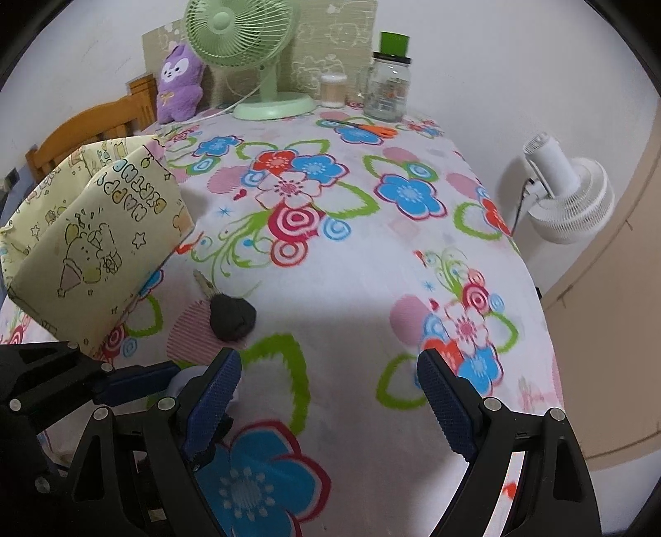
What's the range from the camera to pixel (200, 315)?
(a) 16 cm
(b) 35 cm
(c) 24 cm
(a)
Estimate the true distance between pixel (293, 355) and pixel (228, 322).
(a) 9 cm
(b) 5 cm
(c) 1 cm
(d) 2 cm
(b)
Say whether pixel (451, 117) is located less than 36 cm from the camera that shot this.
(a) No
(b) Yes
(a)
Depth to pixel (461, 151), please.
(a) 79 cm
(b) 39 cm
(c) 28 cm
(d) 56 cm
(d)
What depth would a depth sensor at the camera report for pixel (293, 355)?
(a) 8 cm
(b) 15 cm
(b)
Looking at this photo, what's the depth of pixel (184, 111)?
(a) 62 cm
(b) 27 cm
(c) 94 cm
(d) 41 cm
(d)
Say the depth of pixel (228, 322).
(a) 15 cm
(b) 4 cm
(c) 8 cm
(a)
